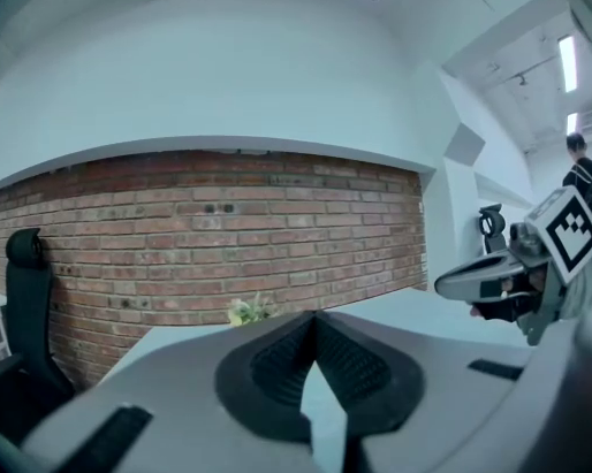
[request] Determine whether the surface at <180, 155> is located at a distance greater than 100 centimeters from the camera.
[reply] No
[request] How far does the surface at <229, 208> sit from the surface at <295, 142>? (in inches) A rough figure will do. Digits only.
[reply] 14
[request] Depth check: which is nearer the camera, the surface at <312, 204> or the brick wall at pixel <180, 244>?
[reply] brick wall at pixel <180, 244>
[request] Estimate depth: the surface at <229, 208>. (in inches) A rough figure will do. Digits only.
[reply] 25
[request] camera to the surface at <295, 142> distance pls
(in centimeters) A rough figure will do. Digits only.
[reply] 58
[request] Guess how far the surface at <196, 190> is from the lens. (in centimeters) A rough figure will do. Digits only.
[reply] 62
